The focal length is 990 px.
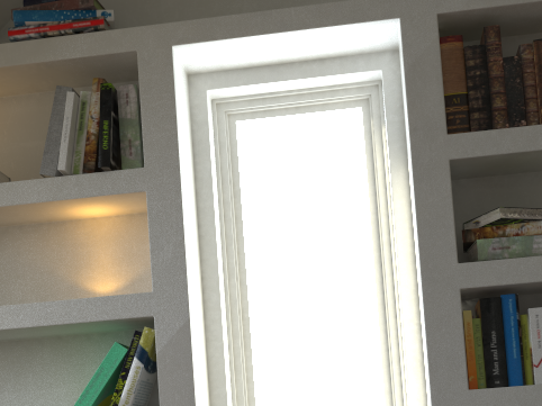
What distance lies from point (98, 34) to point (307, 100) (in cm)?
62

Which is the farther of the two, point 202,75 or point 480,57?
point 202,75

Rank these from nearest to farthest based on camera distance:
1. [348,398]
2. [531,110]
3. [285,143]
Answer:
[531,110]
[348,398]
[285,143]

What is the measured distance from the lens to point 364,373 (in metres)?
2.83

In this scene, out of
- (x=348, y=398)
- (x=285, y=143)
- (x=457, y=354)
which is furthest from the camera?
(x=285, y=143)

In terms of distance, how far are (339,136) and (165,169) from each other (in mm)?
598

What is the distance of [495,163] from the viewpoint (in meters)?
2.65

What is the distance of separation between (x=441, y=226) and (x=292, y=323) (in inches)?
23.0

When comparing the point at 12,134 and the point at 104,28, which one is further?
the point at 12,134

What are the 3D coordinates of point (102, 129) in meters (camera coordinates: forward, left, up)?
(2.70, 0.44, 0.19)

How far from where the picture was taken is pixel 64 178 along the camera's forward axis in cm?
270

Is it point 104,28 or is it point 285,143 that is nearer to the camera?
point 104,28

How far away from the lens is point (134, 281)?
2817 millimetres

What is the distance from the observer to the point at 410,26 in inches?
106

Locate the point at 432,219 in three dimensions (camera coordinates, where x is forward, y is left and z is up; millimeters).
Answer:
(2551, -410, -44)

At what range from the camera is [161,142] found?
2.69 m

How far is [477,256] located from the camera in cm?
256

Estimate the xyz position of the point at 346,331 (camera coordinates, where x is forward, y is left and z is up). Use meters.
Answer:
(2.87, -0.22, -0.37)

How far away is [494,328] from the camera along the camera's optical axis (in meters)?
2.50

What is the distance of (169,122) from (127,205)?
264mm

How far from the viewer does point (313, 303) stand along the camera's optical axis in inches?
114

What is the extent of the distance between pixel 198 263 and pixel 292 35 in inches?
25.8

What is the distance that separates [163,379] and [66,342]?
406 mm
